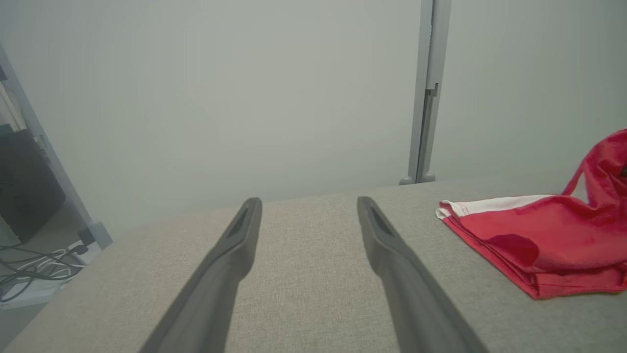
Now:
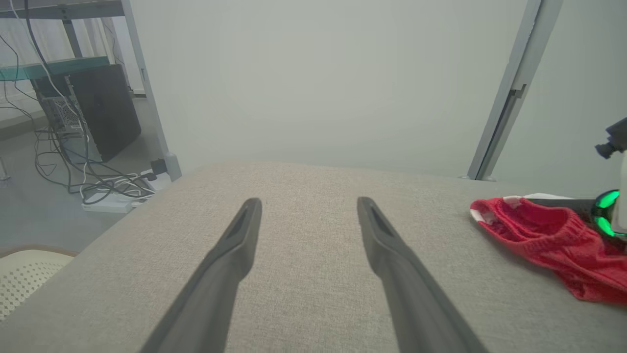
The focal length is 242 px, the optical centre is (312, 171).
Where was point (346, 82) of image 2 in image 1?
[272, 110]
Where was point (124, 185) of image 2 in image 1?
[50, 267]
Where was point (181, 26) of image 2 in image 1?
[76, 81]
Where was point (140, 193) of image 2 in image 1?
[70, 272]
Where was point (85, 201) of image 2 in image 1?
[2, 298]
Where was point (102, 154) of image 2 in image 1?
[18, 235]
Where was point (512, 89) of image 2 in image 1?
[427, 89]
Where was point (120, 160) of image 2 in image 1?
[42, 237]
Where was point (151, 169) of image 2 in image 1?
[80, 241]
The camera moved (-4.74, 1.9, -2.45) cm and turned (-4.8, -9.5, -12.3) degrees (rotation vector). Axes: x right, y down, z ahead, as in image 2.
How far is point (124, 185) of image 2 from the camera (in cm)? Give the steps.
In image 1: (50, 267)
Lens distortion: too large to triangulate
Estimated depth ≈ 110.9 cm
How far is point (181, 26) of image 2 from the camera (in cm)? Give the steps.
In image 1: (76, 81)
Lens distortion: too large to triangulate
Estimated depth ≈ 57.0 cm
